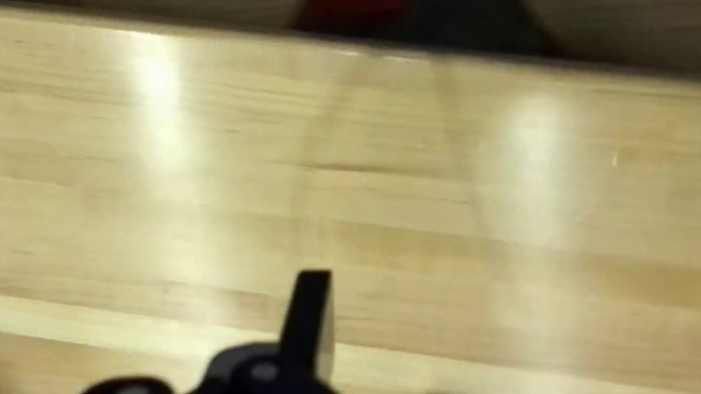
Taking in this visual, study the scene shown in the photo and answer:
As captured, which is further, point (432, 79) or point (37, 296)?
point (37, 296)

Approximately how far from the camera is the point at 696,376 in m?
0.398

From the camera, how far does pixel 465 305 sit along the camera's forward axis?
1.350 feet

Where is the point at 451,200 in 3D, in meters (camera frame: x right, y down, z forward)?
(0.056, 0.002, 0.397)

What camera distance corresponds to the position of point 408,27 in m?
1.283

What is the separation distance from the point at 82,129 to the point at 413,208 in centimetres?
19.4

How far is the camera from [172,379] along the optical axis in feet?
1.506

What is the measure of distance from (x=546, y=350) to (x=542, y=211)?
3.35 inches

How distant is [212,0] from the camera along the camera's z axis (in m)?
0.720

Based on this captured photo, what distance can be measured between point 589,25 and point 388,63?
35.3cm

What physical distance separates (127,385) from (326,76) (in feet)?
0.988

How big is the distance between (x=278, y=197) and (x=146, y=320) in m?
0.119

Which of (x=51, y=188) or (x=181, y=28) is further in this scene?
(x=51, y=188)

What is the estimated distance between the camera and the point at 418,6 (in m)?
1.270

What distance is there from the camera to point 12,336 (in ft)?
1.542

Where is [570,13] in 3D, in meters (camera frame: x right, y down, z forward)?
(0.204, -0.171, 0.661)

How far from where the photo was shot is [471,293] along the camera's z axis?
40.9 centimetres

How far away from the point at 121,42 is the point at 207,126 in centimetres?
6.5

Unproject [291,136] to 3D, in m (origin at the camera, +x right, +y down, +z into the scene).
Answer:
(-0.032, -0.033, 0.404)

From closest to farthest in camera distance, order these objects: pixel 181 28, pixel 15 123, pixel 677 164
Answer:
1. pixel 677 164
2. pixel 181 28
3. pixel 15 123

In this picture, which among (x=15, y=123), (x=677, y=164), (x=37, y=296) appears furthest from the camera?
(x=37, y=296)

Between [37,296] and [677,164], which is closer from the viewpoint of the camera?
[677,164]

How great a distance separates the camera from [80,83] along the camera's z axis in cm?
41.8
